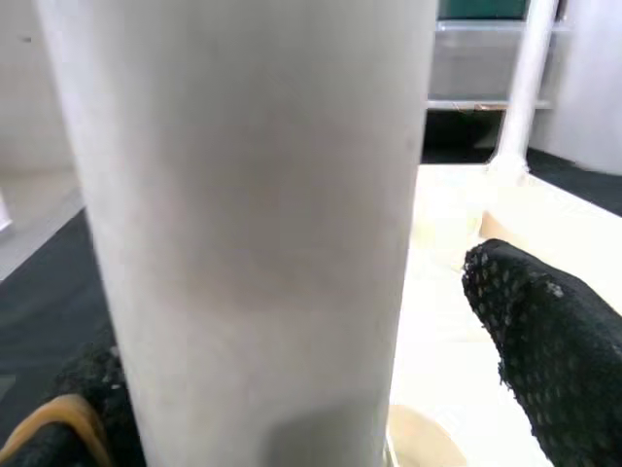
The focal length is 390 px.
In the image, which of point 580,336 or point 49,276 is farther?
point 49,276

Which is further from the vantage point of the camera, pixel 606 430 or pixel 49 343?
pixel 49 343

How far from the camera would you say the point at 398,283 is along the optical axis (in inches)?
2.43

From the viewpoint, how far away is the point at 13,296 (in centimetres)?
28.4

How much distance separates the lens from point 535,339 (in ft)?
0.231

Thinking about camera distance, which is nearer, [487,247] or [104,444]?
[104,444]

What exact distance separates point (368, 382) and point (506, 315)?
0.118 ft

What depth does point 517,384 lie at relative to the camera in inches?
2.94

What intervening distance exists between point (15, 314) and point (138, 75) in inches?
11.61

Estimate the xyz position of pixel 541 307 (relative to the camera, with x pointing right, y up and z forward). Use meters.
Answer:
(0.042, -0.015, 0.071)

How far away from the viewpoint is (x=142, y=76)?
0.143 ft

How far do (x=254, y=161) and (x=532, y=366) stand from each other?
62 mm

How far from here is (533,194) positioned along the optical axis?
442 millimetres

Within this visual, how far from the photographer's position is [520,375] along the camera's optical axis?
7.4cm

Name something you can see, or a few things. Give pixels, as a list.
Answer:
- leg [253, 223]

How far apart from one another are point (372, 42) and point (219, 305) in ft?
0.127

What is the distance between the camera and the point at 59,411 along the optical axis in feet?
0.191

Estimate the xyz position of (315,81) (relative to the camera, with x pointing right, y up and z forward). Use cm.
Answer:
(0.1, 1.8, 4.7)
